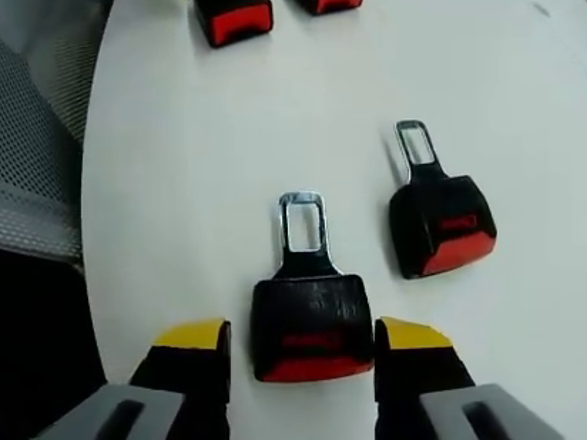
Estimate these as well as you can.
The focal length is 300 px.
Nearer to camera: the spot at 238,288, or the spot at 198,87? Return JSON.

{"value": "spot at 238,288"}

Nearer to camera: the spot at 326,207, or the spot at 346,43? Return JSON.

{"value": "spot at 326,207"}

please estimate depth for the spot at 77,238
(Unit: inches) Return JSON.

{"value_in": 6.0}

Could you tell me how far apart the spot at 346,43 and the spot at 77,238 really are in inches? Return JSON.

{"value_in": 9.5}

